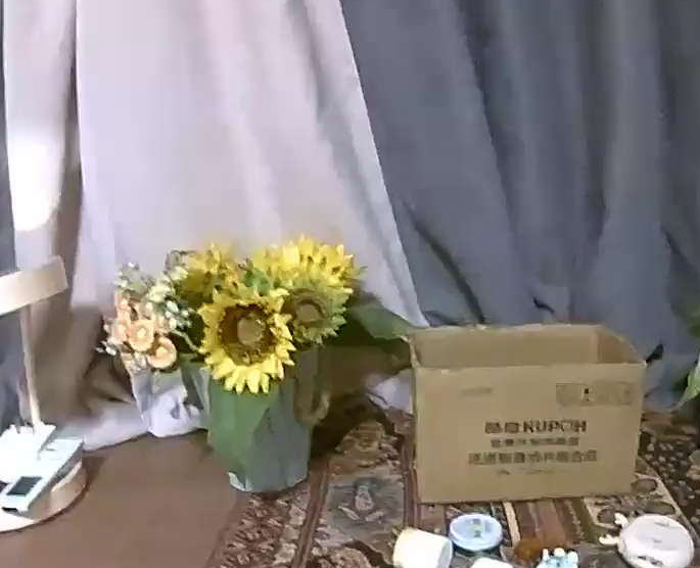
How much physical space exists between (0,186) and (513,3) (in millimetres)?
699

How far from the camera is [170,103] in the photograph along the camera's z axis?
2.380 ft

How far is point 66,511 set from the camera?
0.648 meters

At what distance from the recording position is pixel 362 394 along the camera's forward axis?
824 mm

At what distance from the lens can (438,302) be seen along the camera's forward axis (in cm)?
83.3

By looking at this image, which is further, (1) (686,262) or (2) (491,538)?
(1) (686,262)

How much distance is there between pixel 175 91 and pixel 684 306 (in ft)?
2.305

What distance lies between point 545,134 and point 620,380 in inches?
11.82

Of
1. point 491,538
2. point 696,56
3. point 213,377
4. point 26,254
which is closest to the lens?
point 491,538

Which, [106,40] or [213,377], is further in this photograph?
[106,40]

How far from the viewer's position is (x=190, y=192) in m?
0.745

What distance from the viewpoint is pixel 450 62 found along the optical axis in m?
0.669

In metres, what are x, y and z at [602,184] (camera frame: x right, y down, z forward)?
(0.284, -0.126, 0.679)

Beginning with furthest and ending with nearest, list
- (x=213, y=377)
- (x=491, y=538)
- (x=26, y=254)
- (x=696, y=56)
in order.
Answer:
(x=26, y=254) > (x=696, y=56) > (x=213, y=377) > (x=491, y=538)

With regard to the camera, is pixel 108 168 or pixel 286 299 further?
pixel 108 168

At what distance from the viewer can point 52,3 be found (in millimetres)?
711

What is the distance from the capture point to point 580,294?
2.433 feet

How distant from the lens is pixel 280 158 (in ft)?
2.431

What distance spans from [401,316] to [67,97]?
20.76 inches

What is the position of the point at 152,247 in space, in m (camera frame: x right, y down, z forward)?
(-0.240, -0.052, 0.749)

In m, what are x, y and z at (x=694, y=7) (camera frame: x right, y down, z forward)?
(0.397, -0.360, 0.626)

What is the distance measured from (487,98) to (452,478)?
43.1 cm

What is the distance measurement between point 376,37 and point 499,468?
51.3 centimetres
